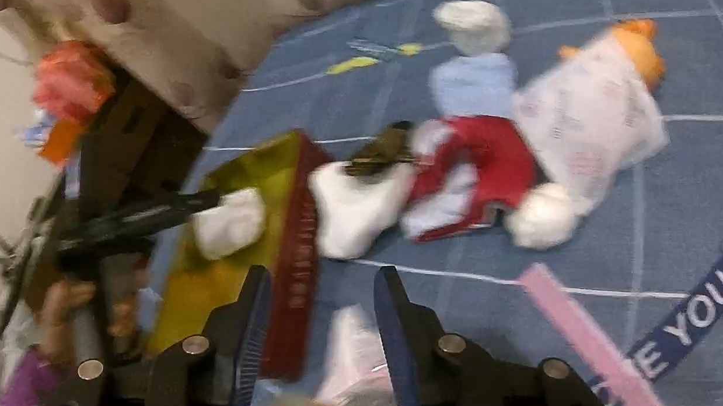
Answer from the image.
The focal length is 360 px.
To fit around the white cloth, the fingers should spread 5 cm.
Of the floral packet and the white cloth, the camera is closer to the floral packet.
